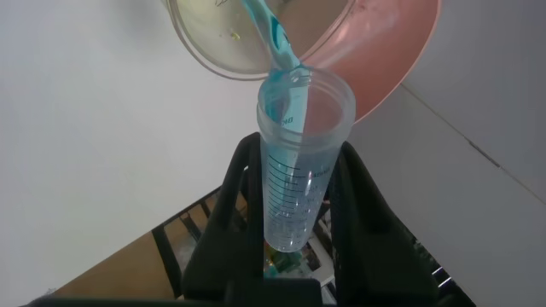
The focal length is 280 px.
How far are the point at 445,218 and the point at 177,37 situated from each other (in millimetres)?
485

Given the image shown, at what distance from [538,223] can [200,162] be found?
1.362 ft

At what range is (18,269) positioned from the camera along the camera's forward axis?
29.8 cm

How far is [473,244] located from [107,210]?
1.716 ft

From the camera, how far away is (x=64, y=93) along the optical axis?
18.5cm

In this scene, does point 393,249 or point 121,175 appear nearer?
point 393,249

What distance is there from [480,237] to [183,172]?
1.450ft

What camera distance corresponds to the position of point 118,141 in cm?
24.0

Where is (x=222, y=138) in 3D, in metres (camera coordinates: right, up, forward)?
(-0.055, 0.020, 0.314)

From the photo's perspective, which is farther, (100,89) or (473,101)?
(473,101)

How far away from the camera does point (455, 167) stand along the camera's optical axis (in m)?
0.403

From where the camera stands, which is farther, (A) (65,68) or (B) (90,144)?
(B) (90,144)

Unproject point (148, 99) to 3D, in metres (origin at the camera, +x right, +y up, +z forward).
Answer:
(-0.100, 0.046, 0.224)

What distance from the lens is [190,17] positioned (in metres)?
0.191

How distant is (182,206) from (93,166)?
15.4 cm

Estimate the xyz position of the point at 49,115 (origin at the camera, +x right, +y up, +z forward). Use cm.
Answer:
(-15.4, 2.9, 19.1)

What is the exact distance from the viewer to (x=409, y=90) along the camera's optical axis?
414 millimetres

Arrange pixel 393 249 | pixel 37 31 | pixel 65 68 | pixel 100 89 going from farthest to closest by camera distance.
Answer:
pixel 100 89 > pixel 65 68 > pixel 37 31 > pixel 393 249

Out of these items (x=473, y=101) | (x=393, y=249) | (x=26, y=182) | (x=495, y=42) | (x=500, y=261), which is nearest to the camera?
(x=393, y=249)

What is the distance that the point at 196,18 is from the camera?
0.194 m

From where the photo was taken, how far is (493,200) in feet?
1.214

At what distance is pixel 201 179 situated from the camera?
358mm

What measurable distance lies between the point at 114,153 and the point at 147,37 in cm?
11.5
